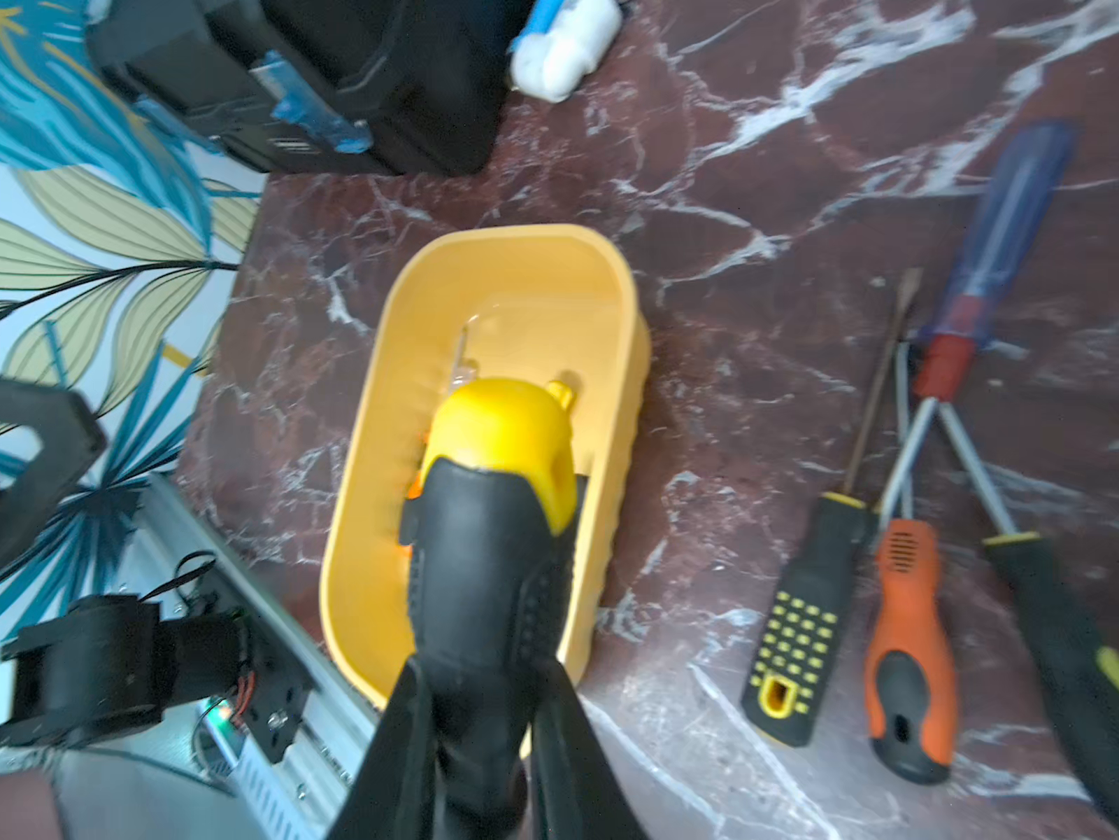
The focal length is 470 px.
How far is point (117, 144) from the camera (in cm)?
50.9
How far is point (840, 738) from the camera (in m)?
0.19
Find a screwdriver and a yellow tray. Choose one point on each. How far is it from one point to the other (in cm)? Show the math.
Screwdriver: pixel (809, 605), depth ≈ 18.5 cm
Yellow tray: pixel (538, 284), depth ≈ 29.1 cm
Difference across the image ≈ 17.3 cm
Depth difference = 29.1 − 18.5 = 10.6 cm
Total distance = √(difference across the image² + depth difference²) = √(17.3² + 10.6²) = 20.3 cm
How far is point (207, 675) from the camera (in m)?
0.38
